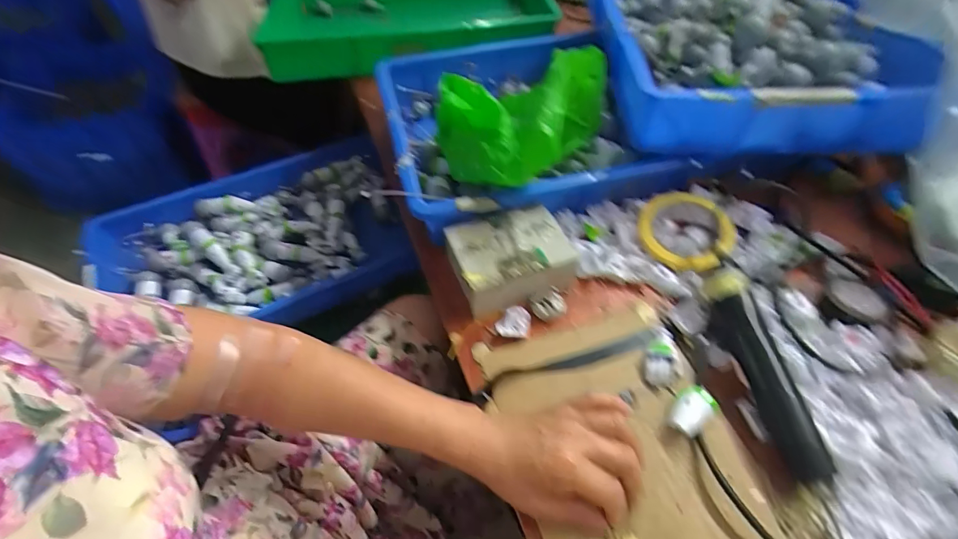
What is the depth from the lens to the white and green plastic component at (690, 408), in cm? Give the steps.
Edge pixels: (706, 390), (673, 428)
True size across the line of sight ~ 4.4 cm
Apparent size = sqrt((706 - 673)**2 + (428 - 390)**2) = 50 px
Focal length ~ 430 px
Distance from the camera = focal length * true size / apparent size = 430 * 4.4 / 50 = 37.8 cm
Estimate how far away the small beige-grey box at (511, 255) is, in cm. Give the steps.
Edge pixels: (458, 281), (571, 241)
True size across the line of sight ~ 13.3 cm
Apparent size = sqrt((571 - 458)**2 + (281 - 241)**2) = 120 px
Distance from the camera = focal length * true size / apparent size = 430 * 13.3 / 120 = 47.7 cm
